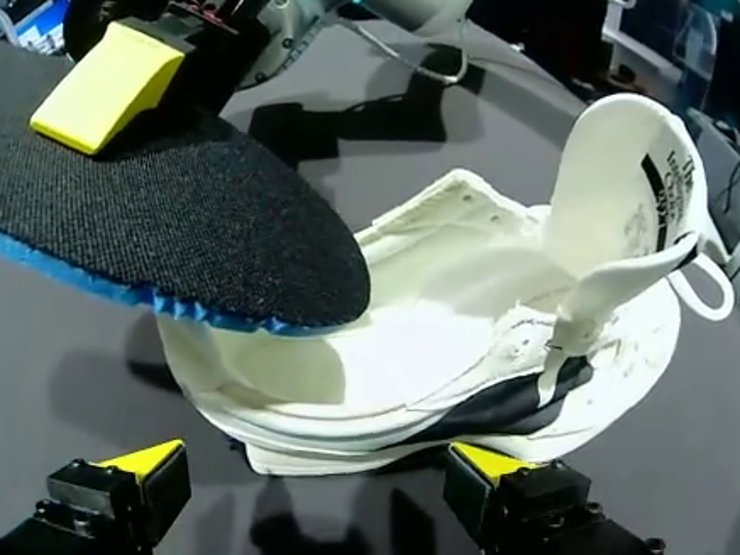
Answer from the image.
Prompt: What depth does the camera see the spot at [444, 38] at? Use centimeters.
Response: Roughly 63.0cm from the viewpoint.

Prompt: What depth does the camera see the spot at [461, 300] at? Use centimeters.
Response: Roughly 18.2cm from the viewpoint.

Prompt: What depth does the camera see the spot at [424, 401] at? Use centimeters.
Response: Roughly 10.4cm from the viewpoint.

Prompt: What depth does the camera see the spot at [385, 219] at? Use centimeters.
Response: Roughly 13.8cm from the viewpoint.

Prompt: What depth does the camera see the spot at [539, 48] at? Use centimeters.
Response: Roughly 240.3cm from the viewpoint.

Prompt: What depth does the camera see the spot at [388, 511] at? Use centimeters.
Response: Roughly 15.7cm from the viewpoint.

